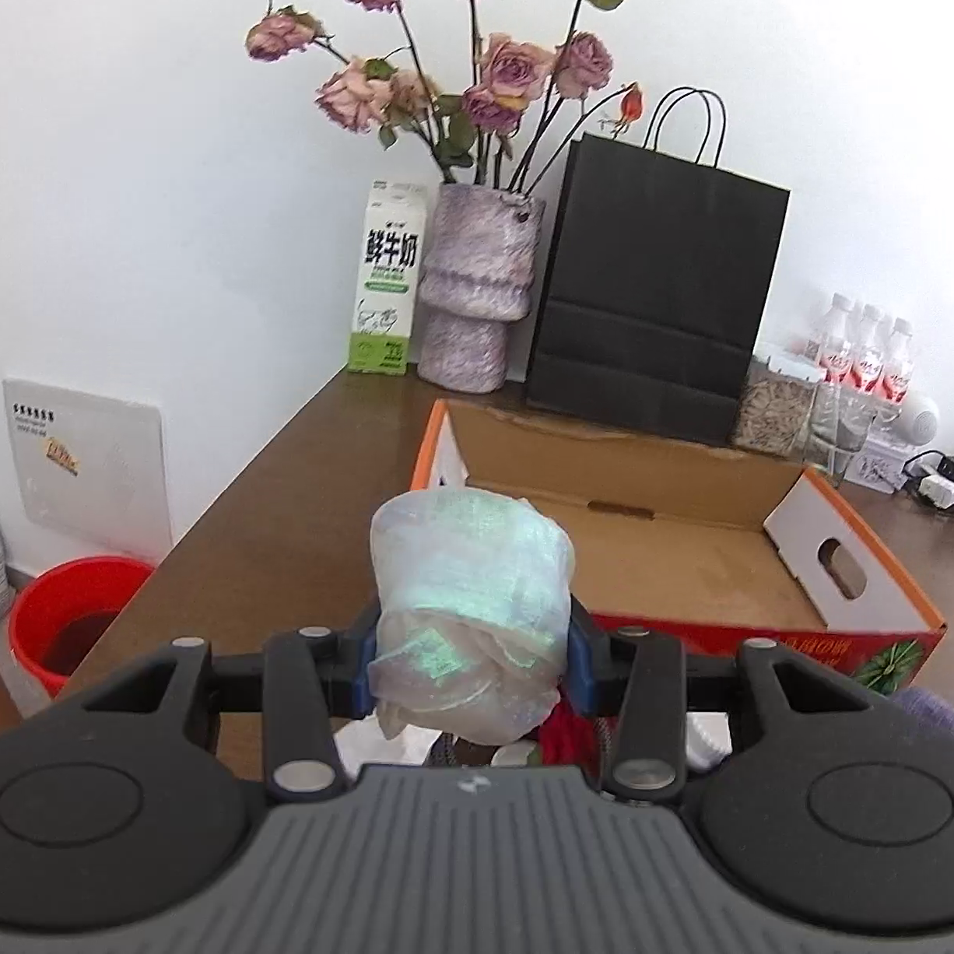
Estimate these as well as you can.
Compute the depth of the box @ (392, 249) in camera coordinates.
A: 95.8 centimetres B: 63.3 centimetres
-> B: 63.3 centimetres
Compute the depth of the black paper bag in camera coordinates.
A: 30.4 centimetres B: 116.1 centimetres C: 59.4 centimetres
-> C: 59.4 centimetres
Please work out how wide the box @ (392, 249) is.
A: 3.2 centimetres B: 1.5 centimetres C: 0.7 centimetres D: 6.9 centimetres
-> D: 6.9 centimetres
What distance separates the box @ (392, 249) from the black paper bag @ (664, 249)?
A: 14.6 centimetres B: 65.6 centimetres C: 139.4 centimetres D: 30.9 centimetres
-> D: 30.9 centimetres
